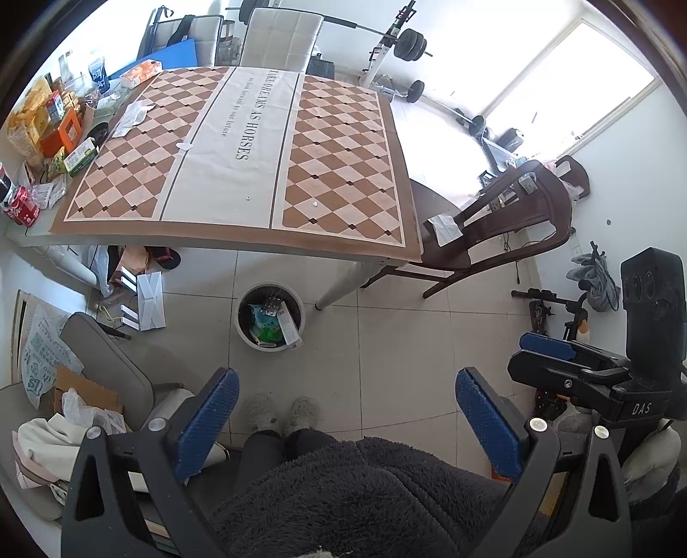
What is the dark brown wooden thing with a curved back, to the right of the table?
A wooden chair

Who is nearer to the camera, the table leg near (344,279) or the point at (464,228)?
the table leg near (344,279)

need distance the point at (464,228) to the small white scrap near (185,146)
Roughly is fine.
113 centimetres

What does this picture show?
It shows a wide-angle view down into a bright room, with a table under a brown-and-cream checked cloth, chairs, weights by the wall, and gripper jaws with blue pads in the foreground.

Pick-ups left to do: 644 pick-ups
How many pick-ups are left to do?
There are 644 pick-ups left to do.

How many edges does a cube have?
A cube has 12 edges.

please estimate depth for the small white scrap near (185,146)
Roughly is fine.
44 centimetres

